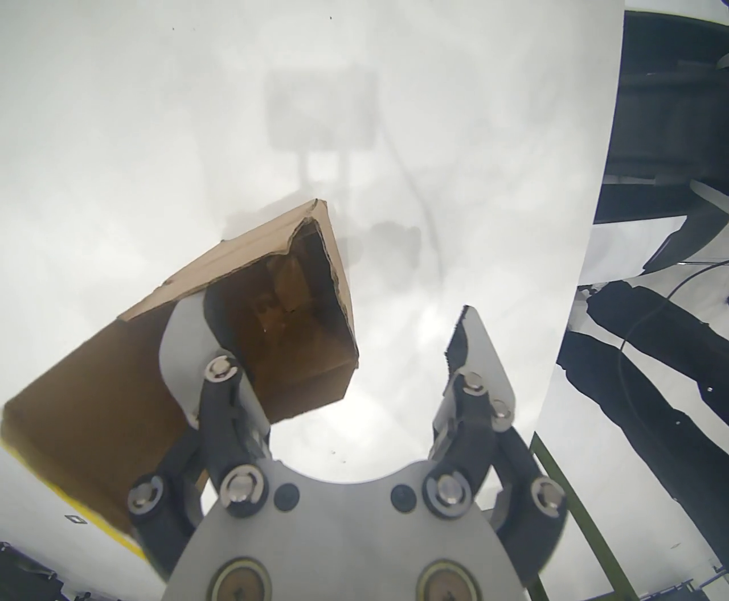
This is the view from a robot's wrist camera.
Are the camera and point (461, 24) separated by more than 30 cm?
no
How far from point (569, 353) is point (359, 234)? Tell me briefly.
The distance from point (359, 234) to point (569, 353) is 110.0 cm.
Determine whether point (275, 56) is positioned at a distance of less than 7.6 cm from the camera.
no
What distance is point (569, 353) from the camera at? Tell me briefly.
Measured from the camera, point (569, 353) is 94.1 cm away.
Identify the one closer to the camera: point (183, 218) or point (582, 487). Tell me briefly.
From the camera's viewpoint, the closer of point (183, 218) and point (582, 487) is point (183, 218).
Tell me the distance from the viewpoint to point (359, 234). Tell me briefly.
Seen from the camera, point (359, 234) lies at a depth of 20.4 cm.
